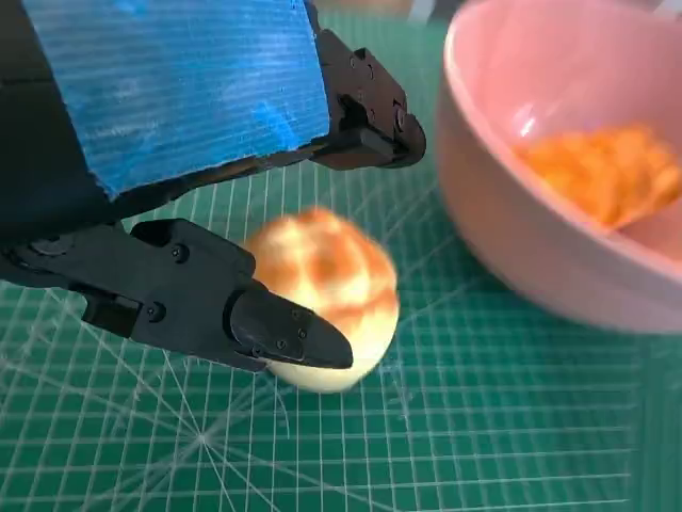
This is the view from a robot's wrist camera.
Prompt: Is the pink bowl at pixel column 554, row 236 nearer than 100 millimeters to the camera or not? Answer yes or no.
Response: no

Prompt: Need the closer of the surface at column 354, row 21 and the surface at column 574, row 307 to the camera. Answer in a sentence.
Response: The surface at column 574, row 307 is nearer.

Prompt: What's the camera depth reading for the surface at column 619, row 244? Tell me briefly.
Response: About 120 millimeters from the camera.

